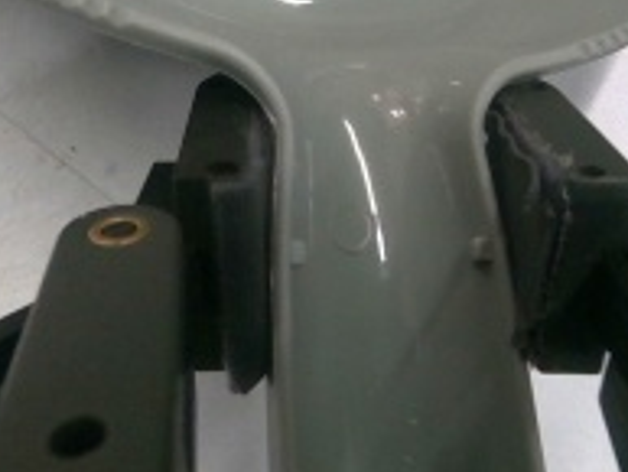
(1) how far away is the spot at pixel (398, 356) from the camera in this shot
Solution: 86mm
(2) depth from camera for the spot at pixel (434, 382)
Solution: 85mm
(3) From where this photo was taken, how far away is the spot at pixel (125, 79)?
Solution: 124mm
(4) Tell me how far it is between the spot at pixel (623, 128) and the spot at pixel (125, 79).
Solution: 107mm
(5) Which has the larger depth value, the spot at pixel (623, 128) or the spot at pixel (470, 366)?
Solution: the spot at pixel (623, 128)
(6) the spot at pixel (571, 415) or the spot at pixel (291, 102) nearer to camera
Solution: the spot at pixel (291, 102)
